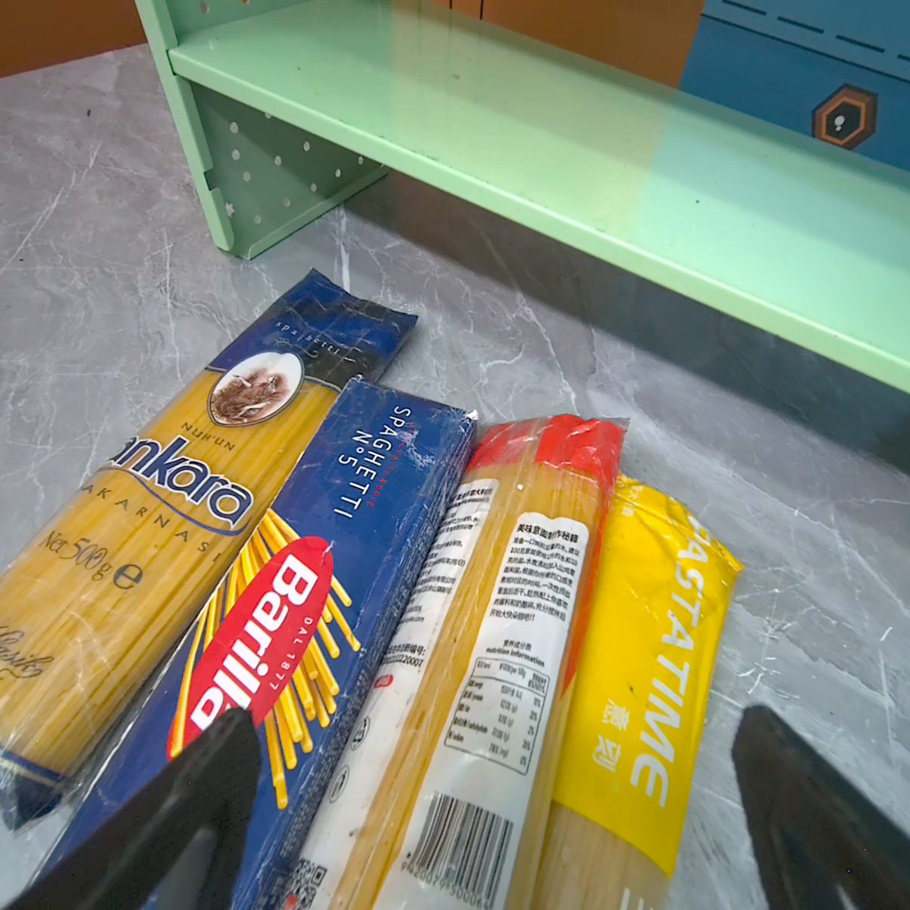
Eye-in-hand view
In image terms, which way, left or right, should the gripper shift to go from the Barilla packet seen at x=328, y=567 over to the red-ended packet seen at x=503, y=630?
right

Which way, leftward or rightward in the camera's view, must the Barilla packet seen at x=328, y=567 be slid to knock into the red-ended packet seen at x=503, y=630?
rightward

